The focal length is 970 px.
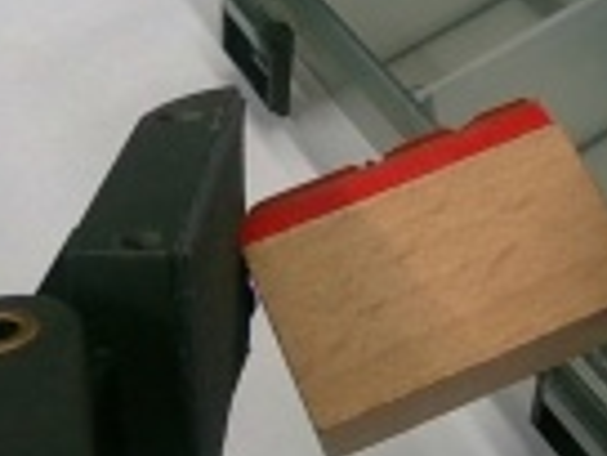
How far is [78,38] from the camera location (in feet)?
0.840

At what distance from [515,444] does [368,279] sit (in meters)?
0.089

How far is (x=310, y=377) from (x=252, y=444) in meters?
0.096

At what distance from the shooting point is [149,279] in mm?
75

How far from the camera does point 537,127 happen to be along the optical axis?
0.306 feet

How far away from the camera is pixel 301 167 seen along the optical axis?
0.216m

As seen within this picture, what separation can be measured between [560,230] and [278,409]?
0.103m

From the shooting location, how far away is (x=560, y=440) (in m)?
0.158

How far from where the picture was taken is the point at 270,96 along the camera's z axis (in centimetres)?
21.6

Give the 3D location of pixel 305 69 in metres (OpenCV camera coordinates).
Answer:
(0.001, -0.037, 0.228)

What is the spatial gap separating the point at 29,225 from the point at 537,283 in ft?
0.514

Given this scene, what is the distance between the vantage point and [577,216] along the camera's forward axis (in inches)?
3.61

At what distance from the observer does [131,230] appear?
78 millimetres

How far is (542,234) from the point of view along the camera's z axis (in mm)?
92

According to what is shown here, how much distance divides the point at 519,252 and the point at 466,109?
84 mm

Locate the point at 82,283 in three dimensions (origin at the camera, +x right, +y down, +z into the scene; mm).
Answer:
(-17, 4, 75)

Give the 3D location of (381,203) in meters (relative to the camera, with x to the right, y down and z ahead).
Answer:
(0.008, -0.003, 0.096)
